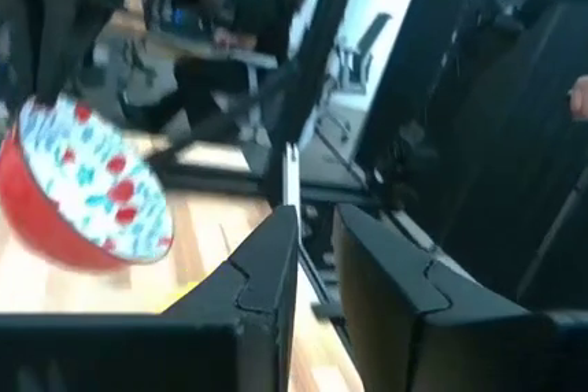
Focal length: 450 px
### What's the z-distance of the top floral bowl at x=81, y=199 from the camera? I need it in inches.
I'd estimate 10.9 in.

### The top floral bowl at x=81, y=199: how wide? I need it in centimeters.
About 10.8 cm across.

